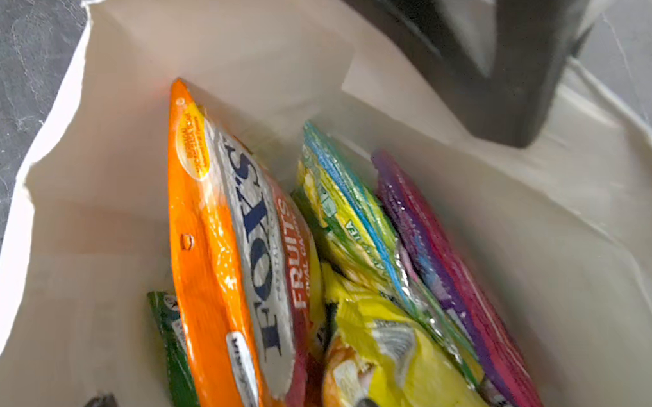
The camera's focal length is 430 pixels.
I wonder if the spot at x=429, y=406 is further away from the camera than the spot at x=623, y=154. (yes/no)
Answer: Yes.
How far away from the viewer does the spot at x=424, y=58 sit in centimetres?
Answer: About 9.8 centimeters from the camera.
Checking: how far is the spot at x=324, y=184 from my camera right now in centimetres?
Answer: 18.3 centimeters, roughly.
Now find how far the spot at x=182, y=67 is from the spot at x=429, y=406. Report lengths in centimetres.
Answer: ~13.2 centimeters
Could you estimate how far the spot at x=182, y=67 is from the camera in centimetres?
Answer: Somewhere near 13.2 centimeters.
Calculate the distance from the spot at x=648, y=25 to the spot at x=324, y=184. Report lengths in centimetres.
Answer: Looks like 35.8 centimeters.
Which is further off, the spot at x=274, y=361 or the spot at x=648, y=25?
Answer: My answer is the spot at x=648, y=25.
